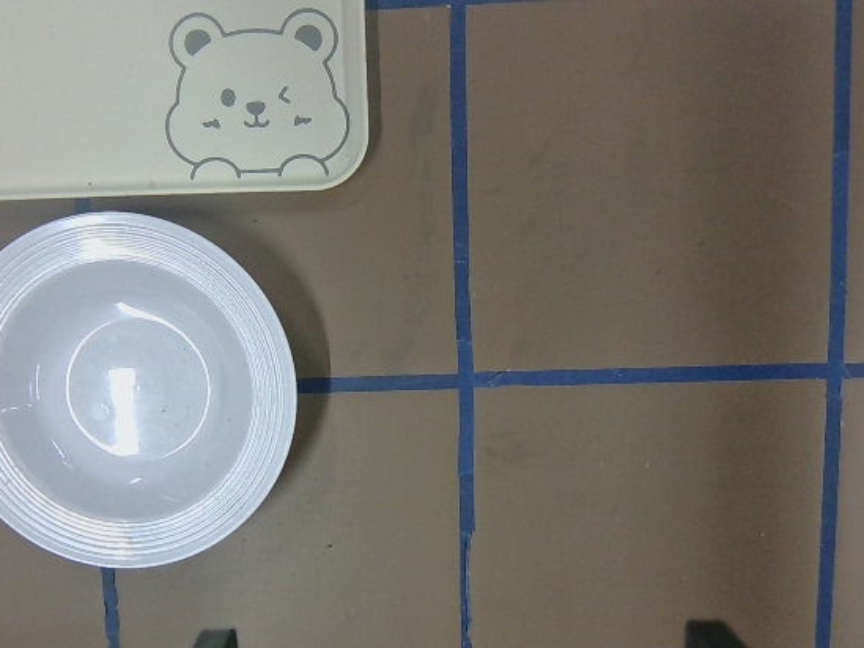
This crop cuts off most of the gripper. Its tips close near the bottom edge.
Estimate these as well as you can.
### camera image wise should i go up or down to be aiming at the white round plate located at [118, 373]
Up.

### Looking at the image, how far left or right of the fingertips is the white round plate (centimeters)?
Left by 19.9 centimeters.

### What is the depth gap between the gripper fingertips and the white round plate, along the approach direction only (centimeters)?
32.2 centimeters.

